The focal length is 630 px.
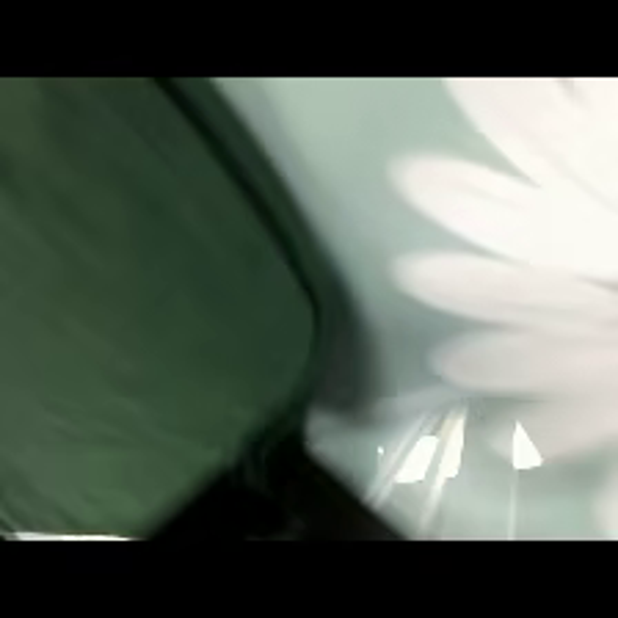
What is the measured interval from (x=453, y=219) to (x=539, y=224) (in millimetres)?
17

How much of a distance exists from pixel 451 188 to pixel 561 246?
24 mm

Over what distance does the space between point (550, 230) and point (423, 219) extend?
2.5cm

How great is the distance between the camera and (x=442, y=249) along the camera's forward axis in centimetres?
13.5

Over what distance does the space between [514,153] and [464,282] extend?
0.03 metres

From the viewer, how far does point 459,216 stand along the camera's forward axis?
5.05 inches

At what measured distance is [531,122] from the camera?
10.9 cm

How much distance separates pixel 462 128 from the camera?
0.382 ft

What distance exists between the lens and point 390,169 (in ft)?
0.43

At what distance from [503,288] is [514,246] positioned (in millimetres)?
10

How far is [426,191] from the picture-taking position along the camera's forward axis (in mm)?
129

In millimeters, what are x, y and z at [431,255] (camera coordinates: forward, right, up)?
(138, 36, 19)

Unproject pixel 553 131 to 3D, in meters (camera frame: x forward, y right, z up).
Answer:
(0.109, 0.049, 0.036)

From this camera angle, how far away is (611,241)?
0.374 feet

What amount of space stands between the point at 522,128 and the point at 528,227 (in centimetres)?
1.9

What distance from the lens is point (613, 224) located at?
4.42 inches

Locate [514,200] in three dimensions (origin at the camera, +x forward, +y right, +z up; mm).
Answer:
(120, 46, 27)

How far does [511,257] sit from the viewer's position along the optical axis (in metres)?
0.13
